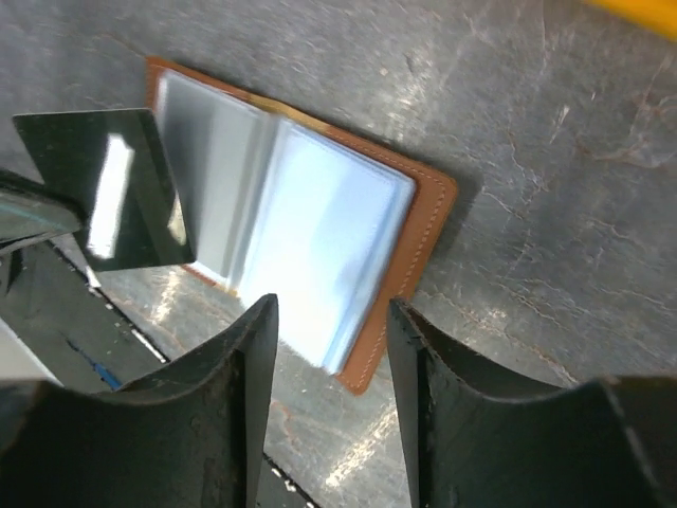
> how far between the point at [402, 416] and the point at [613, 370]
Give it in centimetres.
8.9 cm
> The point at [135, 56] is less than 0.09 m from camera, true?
no
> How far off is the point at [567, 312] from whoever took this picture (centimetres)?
15.3 cm
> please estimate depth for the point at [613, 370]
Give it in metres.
0.152 m
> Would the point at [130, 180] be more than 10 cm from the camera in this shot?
yes
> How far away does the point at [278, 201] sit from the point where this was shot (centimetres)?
18.6 cm
